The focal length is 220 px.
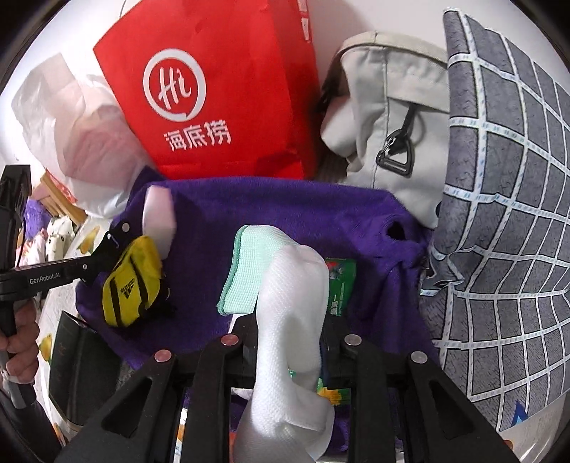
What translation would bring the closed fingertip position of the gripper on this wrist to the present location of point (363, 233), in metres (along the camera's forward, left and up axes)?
(0.050, -0.062, 0.044)

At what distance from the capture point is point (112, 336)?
14.5 centimetres

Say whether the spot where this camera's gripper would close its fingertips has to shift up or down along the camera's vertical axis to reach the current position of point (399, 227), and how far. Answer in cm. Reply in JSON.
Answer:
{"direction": "up", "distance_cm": 4.7}

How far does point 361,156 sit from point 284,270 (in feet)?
0.492

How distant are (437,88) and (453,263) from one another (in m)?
0.128

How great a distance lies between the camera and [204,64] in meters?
0.132

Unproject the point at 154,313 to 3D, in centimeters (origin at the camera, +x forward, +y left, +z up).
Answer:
(17.2, 12.7, -6.8)

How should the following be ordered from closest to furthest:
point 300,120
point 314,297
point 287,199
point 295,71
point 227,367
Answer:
point 227,367
point 314,297
point 295,71
point 300,120
point 287,199

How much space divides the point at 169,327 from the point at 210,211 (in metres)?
0.140

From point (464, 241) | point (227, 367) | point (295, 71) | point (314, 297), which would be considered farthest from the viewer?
point (295, 71)

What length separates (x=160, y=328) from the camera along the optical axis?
17.3cm

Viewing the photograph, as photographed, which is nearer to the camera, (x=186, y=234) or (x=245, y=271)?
(x=245, y=271)

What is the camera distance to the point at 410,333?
12.1 cm

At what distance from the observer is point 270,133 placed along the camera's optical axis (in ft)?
0.606

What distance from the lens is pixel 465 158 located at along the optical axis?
0.088m

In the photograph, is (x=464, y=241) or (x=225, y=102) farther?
(x=225, y=102)

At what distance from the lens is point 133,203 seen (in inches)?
9.94

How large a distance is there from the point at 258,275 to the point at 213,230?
121 millimetres

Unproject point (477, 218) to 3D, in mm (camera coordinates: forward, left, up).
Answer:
(98, -116, 14)

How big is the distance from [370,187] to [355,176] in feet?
0.072

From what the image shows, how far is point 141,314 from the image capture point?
0.523ft

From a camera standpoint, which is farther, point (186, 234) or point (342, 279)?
point (186, 234)

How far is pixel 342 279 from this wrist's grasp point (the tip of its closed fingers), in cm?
6.3

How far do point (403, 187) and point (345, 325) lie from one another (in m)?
0.135

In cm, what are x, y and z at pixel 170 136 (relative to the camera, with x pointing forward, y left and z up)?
(20.9, 14.0, 12.4)

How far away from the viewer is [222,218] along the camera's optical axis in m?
0.241

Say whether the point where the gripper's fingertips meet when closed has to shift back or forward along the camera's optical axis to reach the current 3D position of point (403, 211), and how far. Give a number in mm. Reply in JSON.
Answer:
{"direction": "forward", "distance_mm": 32}
